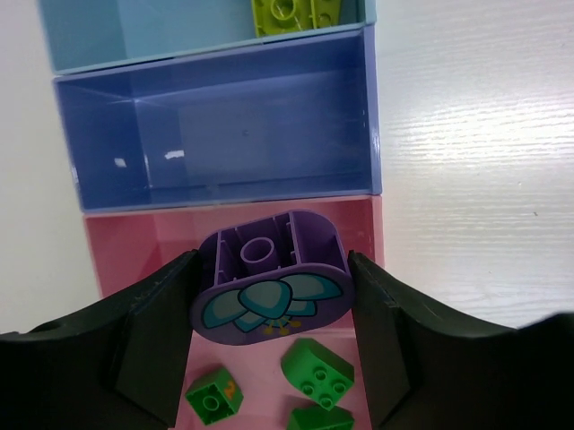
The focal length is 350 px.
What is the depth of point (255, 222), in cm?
14.1
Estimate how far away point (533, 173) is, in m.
0.217
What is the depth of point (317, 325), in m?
0.133
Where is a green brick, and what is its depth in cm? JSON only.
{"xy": [311, 417], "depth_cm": 26.2}
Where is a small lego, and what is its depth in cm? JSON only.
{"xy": [314, 369], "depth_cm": 25.0}
